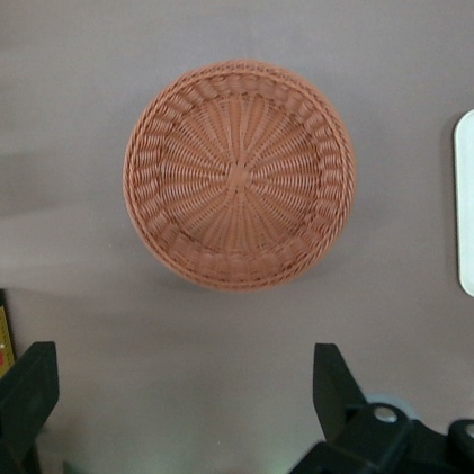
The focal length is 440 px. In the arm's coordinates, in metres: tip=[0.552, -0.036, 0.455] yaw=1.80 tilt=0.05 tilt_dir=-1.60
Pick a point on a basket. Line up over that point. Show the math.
Basket: pixel (238, 176)
Going straight down, the gripper lands at: (226, 198)
Gap right in the image ~ 0.016 m
Gap up in the image ~ 0.031 m
Image right, in the arm's axes = (cos(yaw), sin(yaw)) = (cos(1.80), sin(1.80)) = (-0.227, 0.974)
Image up, in the arm's axes = (-sin(yaw), cos(yaw)) = (-0.974, -0.227)
Move = gap right * image right + gap up * image up = 0.016 * (-0.227, 0.974) + 0.031 * (-0.974, -0.227) = (-0.034, 0.009) m
Target = tip + move = (0.552, -0.036) + (-0.034, 0.009) = (0.518, -0.027) m
Length of the move = sqrt((-0.034)**2 + 0.009**2) = 0.035 m
Already lined up (within 0.02 m)? 0.035 >= 0.02, so no
